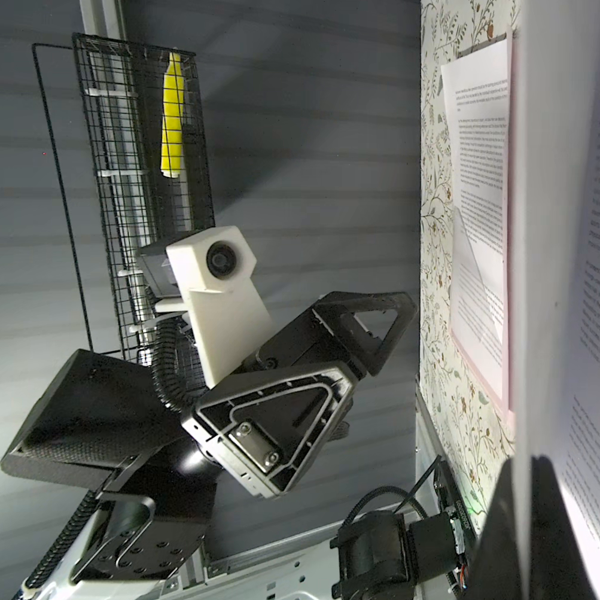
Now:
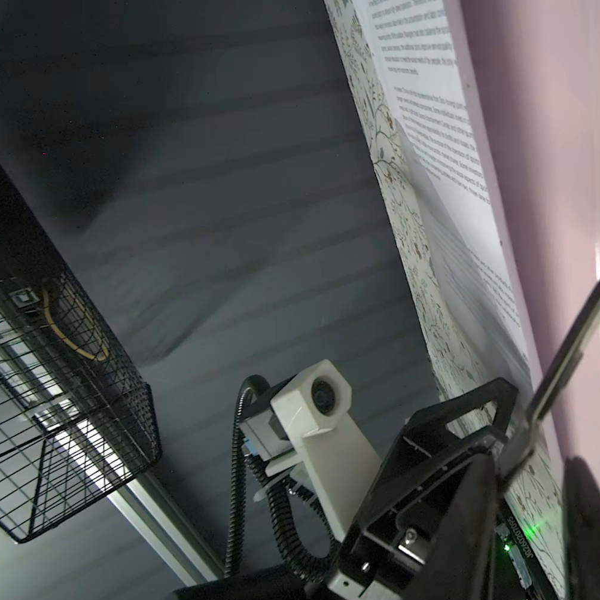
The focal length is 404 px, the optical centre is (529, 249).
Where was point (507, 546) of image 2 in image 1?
[452, 519]
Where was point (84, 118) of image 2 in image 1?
[249, 143]
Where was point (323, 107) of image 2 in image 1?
[396, 171]
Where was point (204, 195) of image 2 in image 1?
[301, 209]
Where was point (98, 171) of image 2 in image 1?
[243, 177]
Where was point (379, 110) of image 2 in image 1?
[442, 185]
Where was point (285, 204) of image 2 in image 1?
[350, 229]
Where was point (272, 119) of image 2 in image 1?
[362, 171]
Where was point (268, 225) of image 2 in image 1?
[334, 240]
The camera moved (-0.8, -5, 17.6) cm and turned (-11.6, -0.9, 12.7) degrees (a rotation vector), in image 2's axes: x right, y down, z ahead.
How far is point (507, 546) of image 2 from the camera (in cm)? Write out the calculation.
In image 1: (452, 519)
Lens distortion: small, but non-square pixels can throw off triangulation
Depth ≈ 40.5 cm
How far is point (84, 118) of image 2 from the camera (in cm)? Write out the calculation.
In image 1: (249, 143)
Lens distortion: small, but non-square pixels can throw off triangulation
Depth ≈ 37.8 cm
